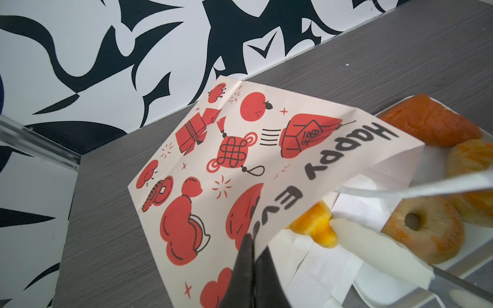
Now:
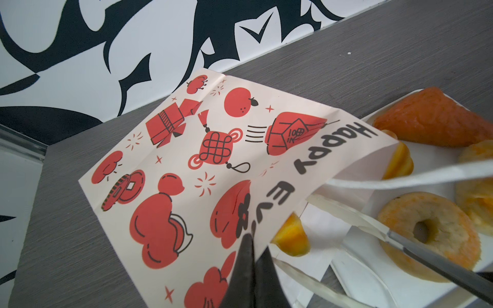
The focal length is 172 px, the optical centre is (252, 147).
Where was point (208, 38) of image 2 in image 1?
[220, 57]
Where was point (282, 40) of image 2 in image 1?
[285, 54]
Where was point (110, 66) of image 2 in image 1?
[136, 84]
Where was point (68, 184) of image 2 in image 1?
[101, 187]
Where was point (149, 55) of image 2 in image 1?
[169, 73]
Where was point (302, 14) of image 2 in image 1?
[303, 31]
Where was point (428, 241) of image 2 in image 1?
[419, 228]
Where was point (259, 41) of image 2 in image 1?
[264, 57]
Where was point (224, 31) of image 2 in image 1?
[233, 50]
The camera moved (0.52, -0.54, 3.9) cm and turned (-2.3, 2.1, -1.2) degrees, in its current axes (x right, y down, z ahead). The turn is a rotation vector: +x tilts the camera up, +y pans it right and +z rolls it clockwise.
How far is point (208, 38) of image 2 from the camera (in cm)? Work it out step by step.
Match in image 1: (220, 57)
Lens distortion: small, but non-square pixels can throw off triangulation
Depth by eye ≈ 39.1 cm
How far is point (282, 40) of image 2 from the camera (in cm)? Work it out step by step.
Match in image 1: (285, 54)
Lens distortion: small, but non-square pixels can throw off triangulation
Depth by eye ≈ 46.0 cm
